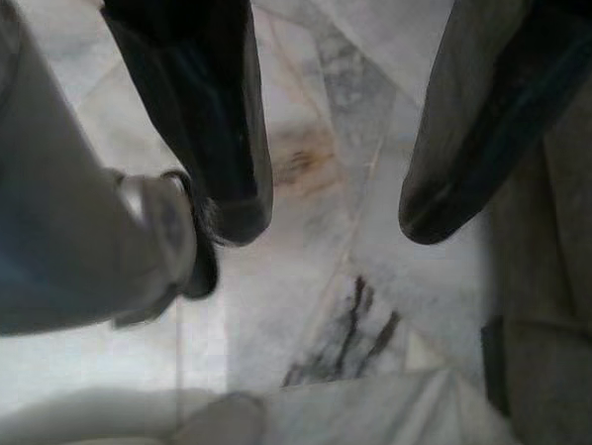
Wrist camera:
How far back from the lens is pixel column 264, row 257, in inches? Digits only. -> 23.9
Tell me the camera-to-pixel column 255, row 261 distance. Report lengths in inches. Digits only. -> 23.7
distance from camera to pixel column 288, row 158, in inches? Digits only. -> 24.8
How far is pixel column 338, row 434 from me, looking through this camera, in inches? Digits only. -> 23.4
